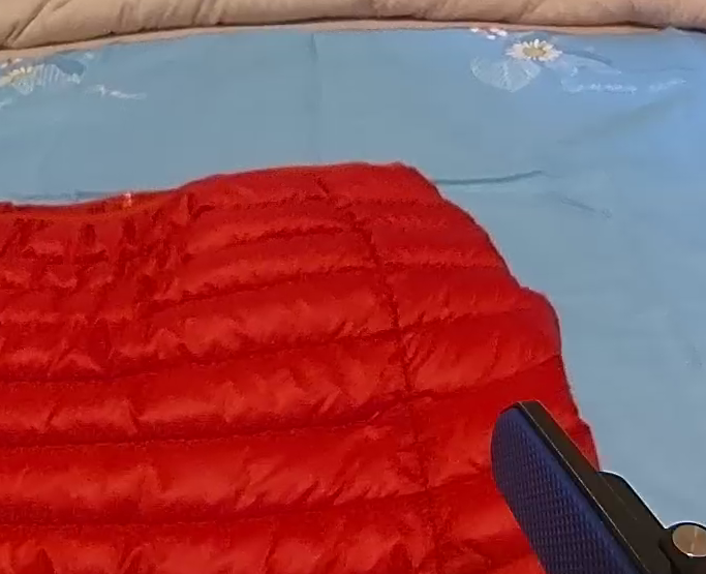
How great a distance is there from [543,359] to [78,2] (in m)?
0.708

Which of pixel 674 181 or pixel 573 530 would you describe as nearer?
pixel 573 530

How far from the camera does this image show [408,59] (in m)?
0.641

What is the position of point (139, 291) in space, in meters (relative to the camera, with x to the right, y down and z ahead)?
(-0.093, 0.003, 0.268)

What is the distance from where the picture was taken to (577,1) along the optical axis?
0.720 meters

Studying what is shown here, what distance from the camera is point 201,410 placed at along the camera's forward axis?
0.225m

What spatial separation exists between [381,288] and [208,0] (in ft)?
1.866

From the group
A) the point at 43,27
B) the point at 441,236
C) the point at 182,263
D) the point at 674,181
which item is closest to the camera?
the point at 182,263

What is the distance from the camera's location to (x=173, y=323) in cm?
24.9

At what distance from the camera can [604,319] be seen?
1.222 ft

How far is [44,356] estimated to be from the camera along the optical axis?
0.235m

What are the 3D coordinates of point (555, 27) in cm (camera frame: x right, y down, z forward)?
(26.6, -31.3, 72.7)

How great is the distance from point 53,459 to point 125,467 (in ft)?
0.091

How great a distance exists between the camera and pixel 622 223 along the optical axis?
17.31 inches

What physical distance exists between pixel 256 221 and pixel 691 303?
0.942 ft

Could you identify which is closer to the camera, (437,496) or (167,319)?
(437,496)

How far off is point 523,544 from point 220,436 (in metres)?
0.115

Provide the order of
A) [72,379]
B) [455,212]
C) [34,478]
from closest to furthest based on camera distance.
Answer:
[34,478] → [72,379] → [455,212]

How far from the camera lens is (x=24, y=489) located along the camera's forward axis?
196 mm

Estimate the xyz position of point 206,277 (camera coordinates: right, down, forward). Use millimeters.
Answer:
(-63, -4, 270)

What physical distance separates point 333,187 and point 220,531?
0.195m

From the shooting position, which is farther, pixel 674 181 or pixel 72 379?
pixel 674 181

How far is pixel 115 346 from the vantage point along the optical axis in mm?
242
